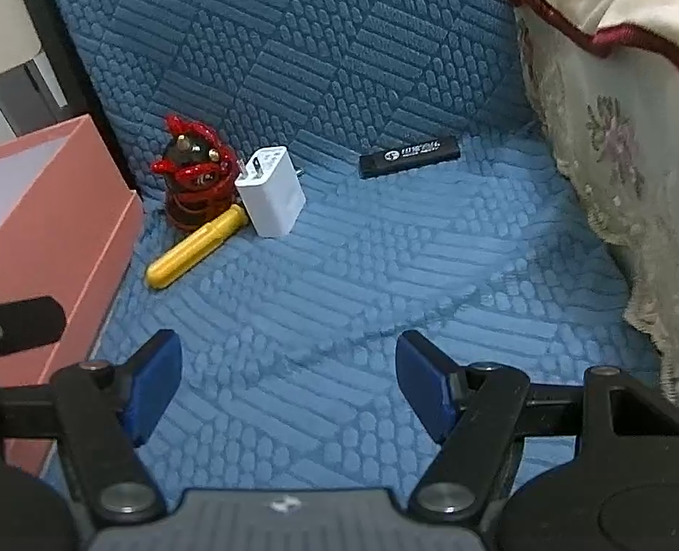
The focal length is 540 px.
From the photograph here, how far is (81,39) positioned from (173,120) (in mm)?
108

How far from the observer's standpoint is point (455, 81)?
40.1 centimetres

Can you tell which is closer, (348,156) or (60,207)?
(60,207)

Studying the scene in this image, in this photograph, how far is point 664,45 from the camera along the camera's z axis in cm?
18.5

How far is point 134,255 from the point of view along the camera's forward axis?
17.15 inches

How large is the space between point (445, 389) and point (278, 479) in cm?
18.8

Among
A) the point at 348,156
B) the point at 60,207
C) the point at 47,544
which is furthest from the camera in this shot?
the point at 348,156

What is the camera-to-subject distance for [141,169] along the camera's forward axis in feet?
1.476

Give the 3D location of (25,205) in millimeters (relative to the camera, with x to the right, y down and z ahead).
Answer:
(-209, -42, 318)

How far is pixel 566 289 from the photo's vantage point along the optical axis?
0.979ft

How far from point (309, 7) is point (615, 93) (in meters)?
0.233

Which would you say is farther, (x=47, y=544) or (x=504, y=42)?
(x=504, y=42)

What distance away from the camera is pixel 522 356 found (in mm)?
277

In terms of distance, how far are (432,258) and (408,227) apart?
0.121 ft

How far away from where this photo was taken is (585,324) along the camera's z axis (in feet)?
0.910

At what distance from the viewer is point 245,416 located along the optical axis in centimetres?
29.7

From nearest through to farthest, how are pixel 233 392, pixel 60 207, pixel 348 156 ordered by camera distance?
pixel 233 392 → pixel 60 207 → pixel 348 156

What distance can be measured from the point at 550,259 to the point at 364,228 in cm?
13.7

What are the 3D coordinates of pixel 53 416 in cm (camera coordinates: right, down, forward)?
(-4.8, 2.6, 8.2)

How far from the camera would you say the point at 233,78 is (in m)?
0.411

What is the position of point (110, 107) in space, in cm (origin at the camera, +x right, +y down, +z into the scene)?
(-19.1, -13.9, 41.0)

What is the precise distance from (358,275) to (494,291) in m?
0.092

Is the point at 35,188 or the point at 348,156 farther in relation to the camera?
the point at 348,156
